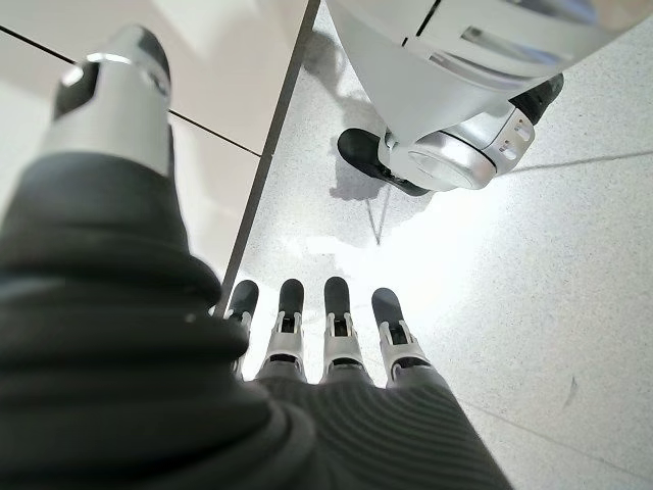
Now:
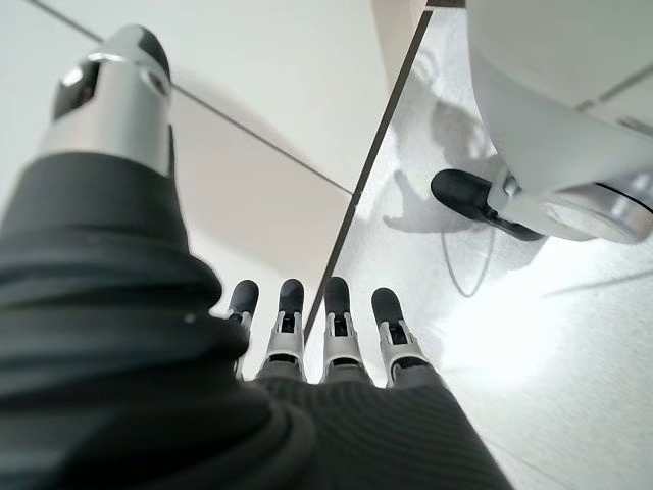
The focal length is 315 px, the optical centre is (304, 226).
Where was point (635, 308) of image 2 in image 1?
[494, 247]
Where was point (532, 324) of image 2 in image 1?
[418, 266]
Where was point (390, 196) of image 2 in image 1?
[299, 157]
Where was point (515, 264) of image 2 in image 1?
[406, 217]
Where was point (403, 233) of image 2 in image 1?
[313, 194]
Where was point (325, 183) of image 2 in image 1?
[229, 144]
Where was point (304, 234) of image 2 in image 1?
[210, 199]
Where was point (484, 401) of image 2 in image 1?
hidden
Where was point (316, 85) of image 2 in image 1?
[203, 34]
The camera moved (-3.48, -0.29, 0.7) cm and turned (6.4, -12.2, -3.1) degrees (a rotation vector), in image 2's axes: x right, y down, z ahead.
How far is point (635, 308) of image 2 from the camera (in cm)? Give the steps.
Same point in image 1: (494, 247)
Lens distortion: too large to triangulate
Depth by eye: about 47.0 cm
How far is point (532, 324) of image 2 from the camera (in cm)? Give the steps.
Same point in image 1: (418, 266)
Lens distortion: too large to triangulate
Depth by eye: about 50.0 cm
